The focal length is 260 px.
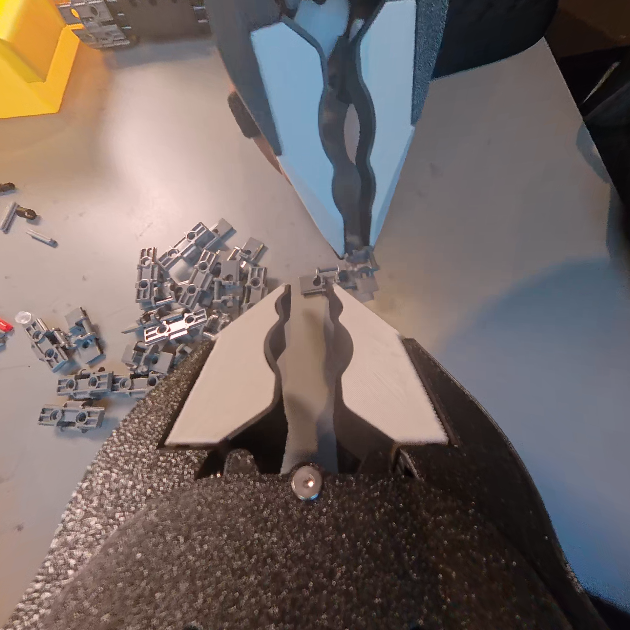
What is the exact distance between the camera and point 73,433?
154 mm

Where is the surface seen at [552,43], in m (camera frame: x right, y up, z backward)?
(0.247, 0.282, -0.275)

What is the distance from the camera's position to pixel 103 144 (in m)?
0.212

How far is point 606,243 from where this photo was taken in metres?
0.156

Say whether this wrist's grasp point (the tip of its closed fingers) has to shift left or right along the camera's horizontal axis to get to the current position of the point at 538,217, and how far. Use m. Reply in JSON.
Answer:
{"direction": "right", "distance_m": 0.139}

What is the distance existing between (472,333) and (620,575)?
119 millimetres

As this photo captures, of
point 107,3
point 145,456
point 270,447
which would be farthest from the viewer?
point 107,3

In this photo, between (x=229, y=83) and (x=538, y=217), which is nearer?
(x=538, y=217)

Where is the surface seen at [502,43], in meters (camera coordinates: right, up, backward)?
(0.136, 0.197, -0.192)

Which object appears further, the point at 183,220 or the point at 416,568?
the point at 183,220

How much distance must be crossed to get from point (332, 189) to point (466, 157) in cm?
11.6

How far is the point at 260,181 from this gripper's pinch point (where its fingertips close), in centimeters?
9.8

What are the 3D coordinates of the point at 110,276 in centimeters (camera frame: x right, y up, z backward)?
(-14.0, 2.6, -18.0)

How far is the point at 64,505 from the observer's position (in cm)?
14.4

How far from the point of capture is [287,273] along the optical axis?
17.0 cm

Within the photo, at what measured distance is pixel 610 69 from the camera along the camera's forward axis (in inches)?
11.93

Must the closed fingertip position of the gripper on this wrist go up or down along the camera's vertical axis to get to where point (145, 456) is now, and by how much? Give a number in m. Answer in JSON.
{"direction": "down", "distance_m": 0.046}

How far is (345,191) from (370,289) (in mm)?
78

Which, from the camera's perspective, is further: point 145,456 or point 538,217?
point 538,217

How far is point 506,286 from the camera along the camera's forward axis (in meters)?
0.155

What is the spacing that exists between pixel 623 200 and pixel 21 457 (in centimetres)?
38.8

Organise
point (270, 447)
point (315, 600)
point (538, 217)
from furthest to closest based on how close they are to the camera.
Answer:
point (538, 217) > point (270, 447) > point (315, 600)

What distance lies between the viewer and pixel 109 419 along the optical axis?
15.4cm

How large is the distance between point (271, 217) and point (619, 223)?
0.214 meters

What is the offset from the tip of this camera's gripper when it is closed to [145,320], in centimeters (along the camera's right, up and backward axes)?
(-10.2, -1.8, -0.6)

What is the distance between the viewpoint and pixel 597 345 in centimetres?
14.2

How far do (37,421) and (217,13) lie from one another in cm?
22.4
